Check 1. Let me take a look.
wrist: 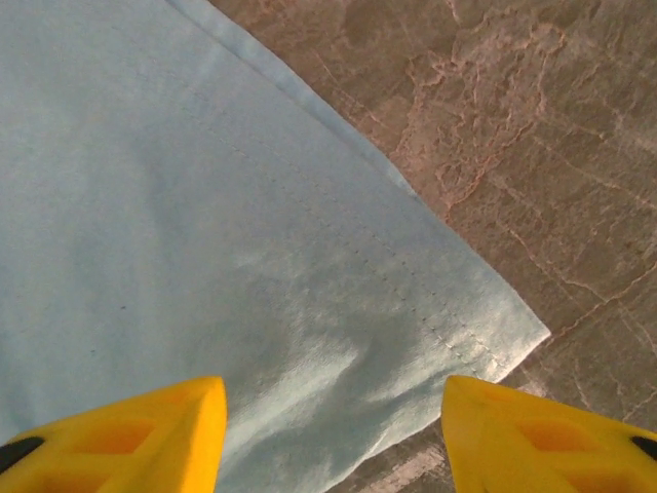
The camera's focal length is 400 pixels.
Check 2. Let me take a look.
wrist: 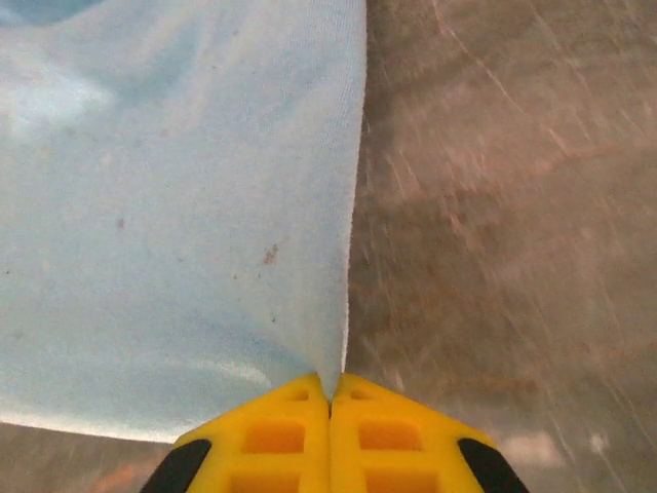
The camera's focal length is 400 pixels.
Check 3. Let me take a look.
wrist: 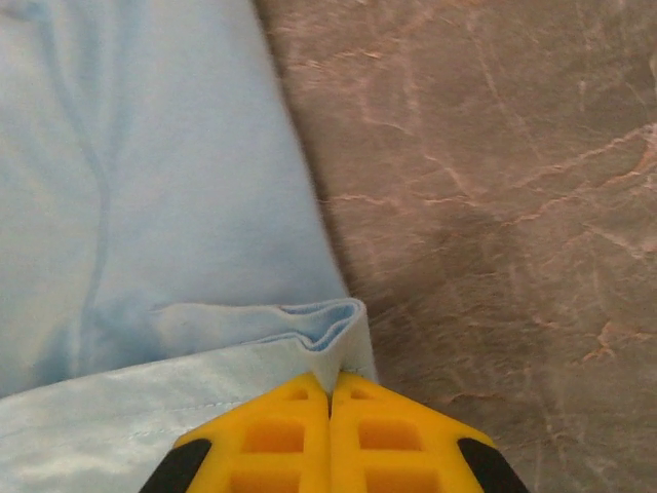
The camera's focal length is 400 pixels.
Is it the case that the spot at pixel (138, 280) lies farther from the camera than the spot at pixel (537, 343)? yes
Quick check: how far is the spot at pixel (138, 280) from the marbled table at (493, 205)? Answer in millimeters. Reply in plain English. The spot at pixel (138, 280) and the marbled table at (493, 205) are 131 millimeters apart.
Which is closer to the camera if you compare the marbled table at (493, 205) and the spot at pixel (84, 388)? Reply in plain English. Out of the marbled table at (493, 205) and the spot at pixel (84, 388), closest to the camera is the marbled table at (493, 205).
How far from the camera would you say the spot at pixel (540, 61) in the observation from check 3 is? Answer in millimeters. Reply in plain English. From the lens, the spot at pixel (540, 61) in the observation from check 3 is about 120 millimeters away.
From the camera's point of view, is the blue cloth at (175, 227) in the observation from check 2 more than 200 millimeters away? no
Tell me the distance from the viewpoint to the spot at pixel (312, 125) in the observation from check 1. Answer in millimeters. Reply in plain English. Along the camera's viewing axis, the spot at pixel (312, 125) in the observation from check 1 is 120 millimeters out.
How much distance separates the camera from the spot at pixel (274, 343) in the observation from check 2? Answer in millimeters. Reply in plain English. The estimated depth of the spot at pixel (274, 343) in the observation from check 2 from the camera is 125 millimeters.
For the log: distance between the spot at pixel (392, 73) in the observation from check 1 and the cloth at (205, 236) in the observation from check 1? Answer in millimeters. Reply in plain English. The direct distance between the spot at pixel (392, 73) in the observation from check 1 and the cloth at (205, 236) in the observation from check 1 works out to 74 millimeters.
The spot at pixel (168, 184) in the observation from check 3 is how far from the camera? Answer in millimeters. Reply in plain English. As far as I can tell, the spot at pixel (168, 184) in the observation from check 3 is 152 millimeters from the camera.
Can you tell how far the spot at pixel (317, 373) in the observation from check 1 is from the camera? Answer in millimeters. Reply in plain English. As far as I can tell, the spot at pixel (317, 373) in the observation from check 1 is 118 millimeters from the camera.
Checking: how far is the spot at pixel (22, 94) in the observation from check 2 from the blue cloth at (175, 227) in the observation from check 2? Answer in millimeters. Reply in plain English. The estimated distance from the blue cloth at (175, 227) in the observation from check 2 to the spot at pixel (22, 94) in the observation from check 2 is 85 millimeters.
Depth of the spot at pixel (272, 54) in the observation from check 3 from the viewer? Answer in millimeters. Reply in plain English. The spot at pixel (272, 54) in the observation from check 3 has a depth from the camera of 147 millimeters.
